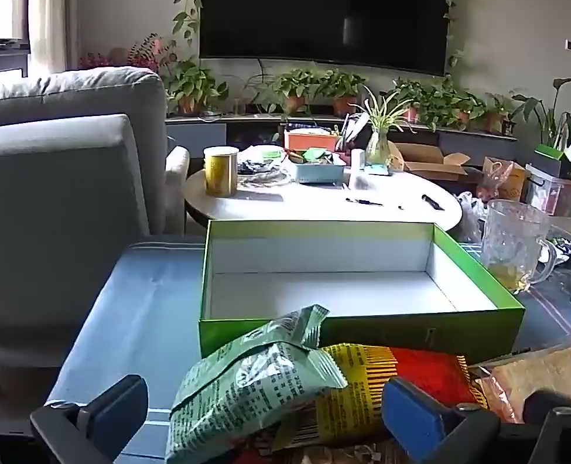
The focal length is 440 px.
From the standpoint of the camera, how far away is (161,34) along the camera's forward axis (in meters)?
2.34

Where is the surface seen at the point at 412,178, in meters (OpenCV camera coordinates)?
(0.403, -0.175, 1.355)

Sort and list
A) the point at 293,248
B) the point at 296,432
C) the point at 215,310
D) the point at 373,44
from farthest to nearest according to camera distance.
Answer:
the point at 373,44, the point at 293,248, the point at 215,310, the point at 296,432

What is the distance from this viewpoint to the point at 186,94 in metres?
2.34

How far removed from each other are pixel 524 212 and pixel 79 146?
0.59 m

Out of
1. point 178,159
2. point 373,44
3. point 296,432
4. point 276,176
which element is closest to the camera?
point 296,432

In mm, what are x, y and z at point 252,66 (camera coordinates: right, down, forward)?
(-187, -1003, 2525)

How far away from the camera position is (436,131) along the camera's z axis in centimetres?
262.9

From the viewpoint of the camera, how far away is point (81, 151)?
0.53m

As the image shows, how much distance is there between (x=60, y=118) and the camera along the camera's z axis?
1.930ft

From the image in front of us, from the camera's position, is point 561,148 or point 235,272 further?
point 561,148

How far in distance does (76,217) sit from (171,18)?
2.13 m

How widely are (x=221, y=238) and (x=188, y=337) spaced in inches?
5.24

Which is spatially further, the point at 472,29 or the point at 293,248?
the point at 472,29

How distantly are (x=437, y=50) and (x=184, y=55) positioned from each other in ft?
5.29

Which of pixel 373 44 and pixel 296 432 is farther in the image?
pixel 373 44

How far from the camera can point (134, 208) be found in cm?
64.1

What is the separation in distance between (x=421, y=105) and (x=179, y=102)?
1471 millimetres

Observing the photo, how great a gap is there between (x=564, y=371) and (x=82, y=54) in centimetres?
271.2

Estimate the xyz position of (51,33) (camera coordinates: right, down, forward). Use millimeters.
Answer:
(-1187, -1072, 1894)

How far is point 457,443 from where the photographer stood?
7.8 cm

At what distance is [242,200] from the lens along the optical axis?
1.06 m

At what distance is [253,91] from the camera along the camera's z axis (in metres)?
2.57
